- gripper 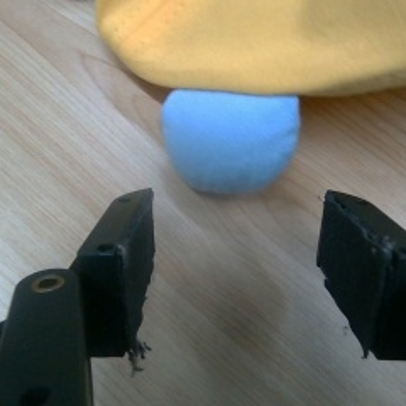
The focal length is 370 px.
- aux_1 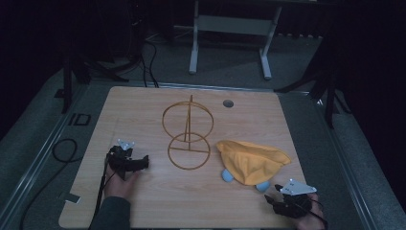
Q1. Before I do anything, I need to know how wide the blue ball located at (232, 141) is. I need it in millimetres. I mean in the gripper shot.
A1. 42 mm.

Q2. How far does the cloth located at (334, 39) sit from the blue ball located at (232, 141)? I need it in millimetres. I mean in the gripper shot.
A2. 38 mm.

